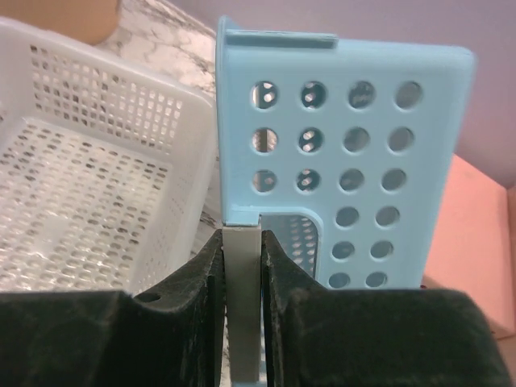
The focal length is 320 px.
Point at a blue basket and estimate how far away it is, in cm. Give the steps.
Location: (339, 129)
Endpoints: (219, 145), (446, 174)
Apparent size = √((446 − 219)² + (174 − 145)²) = 229 px
True size ≈ 8.4 cm
Depth = focal length × true size ÷ apparent size = 320 × 8.4 ÷ 229 = 11.7 cm
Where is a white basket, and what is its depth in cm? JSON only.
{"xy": [108, 143], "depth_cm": 40.3}
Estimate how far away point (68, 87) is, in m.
0.361
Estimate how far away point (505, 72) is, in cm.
44.7
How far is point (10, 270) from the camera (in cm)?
29.7
